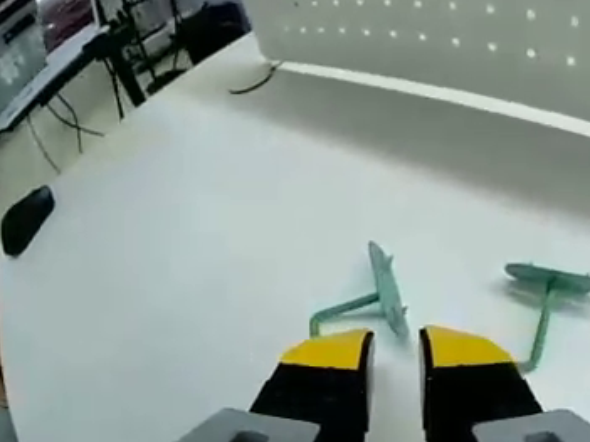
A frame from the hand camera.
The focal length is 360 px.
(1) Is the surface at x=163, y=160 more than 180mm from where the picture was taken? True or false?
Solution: True
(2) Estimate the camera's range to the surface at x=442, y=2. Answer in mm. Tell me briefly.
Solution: The depth is 176mm.
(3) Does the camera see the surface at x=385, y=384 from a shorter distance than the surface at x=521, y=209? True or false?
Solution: True
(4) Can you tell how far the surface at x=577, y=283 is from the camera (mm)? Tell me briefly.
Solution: 104mm from the camera.
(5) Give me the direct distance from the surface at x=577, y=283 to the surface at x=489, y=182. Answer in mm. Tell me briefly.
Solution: Around 82mm.
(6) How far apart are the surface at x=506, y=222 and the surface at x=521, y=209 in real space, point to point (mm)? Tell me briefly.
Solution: Somewhere around 12mm.
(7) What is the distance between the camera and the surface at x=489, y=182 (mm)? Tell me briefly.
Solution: Around 170mm.
